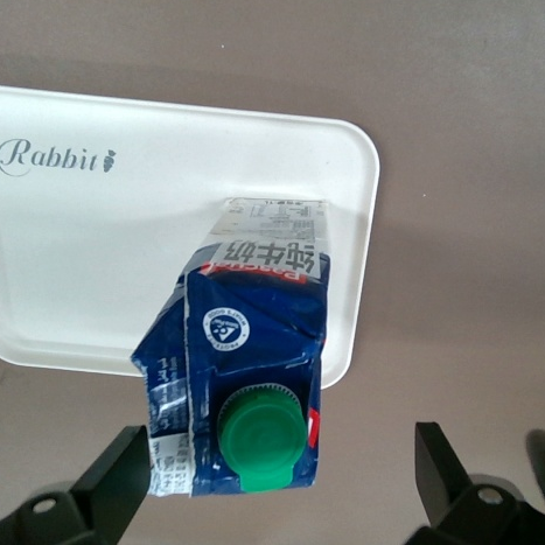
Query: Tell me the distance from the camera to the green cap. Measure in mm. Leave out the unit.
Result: 151
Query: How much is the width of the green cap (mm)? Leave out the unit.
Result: 29
